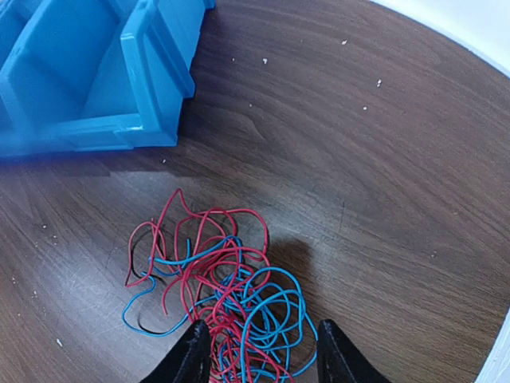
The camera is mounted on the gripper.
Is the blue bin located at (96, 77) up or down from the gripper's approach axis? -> Up.
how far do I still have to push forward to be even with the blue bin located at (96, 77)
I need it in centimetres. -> 23.2 cm.
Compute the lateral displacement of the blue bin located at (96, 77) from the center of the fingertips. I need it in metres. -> Left by 0.196 m.
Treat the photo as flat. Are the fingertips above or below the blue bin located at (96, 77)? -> Below.
